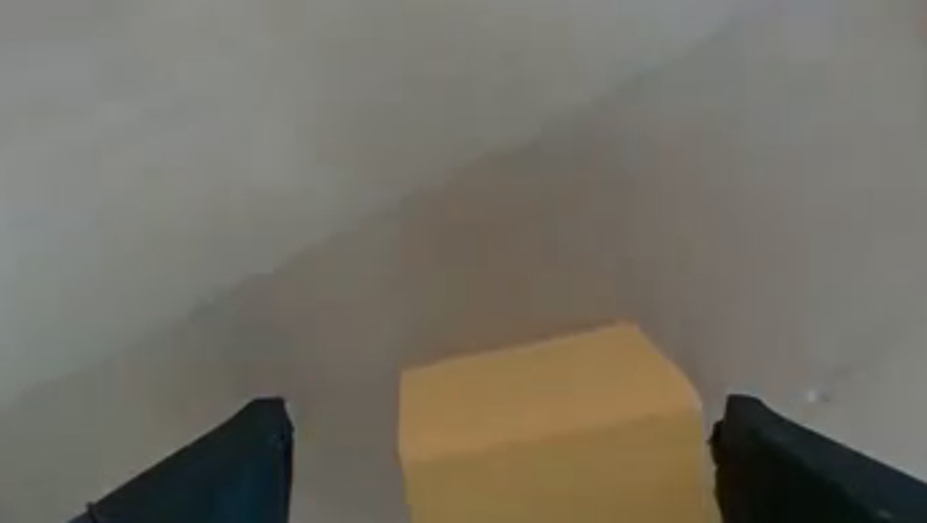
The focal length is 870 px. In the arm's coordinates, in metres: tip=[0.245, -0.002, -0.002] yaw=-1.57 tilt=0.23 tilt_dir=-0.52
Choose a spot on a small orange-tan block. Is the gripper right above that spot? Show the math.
Small orange-tan block: pixel (563, 505)
Spot straight below the gripper: (489, 445)
Offset right in the image ≈ 0.004 m
Offset up in the image ≈ -0.001 m
Image right, in the arm's axes = (cos(yaw), sin(yaw)) = (cos(-1.57), sin(-1.57)) = (0.001, -1.000)
Image up, in the arm's axes = (-sin(yaw), cos(yaw)) = (1.000, 0.001)
Move = offset right · image right + offset up · image up = 0.004 · (0.001, -1.000) + (-0.001) · (1.000, 0.001) = (-0.001, -0.004) m
Goal = tip + move = (0.245, -0.002) + (-0.001, -0.004) = (0.244, -0.006) m
Length of the move = √((-0.001)² + (-0.004)²) = 0.004 m
Lined up (within 0.02 m)? 0.004 < 0.02, so yes
